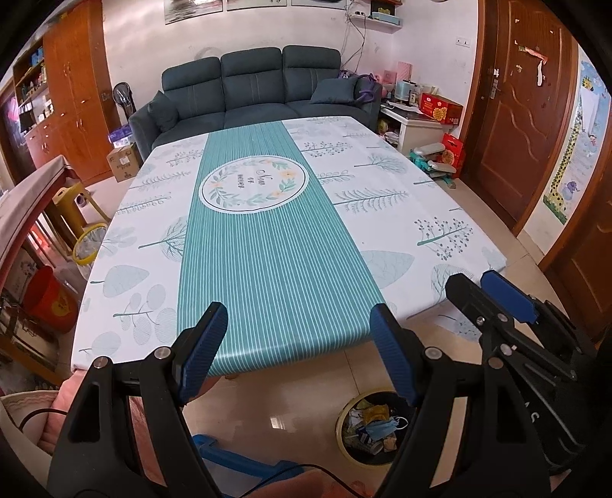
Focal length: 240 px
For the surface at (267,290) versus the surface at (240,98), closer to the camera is the surface at (267,290).
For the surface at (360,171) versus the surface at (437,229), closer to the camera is the surface at (437,229).
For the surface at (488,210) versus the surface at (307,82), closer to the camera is the surface at (488,210).
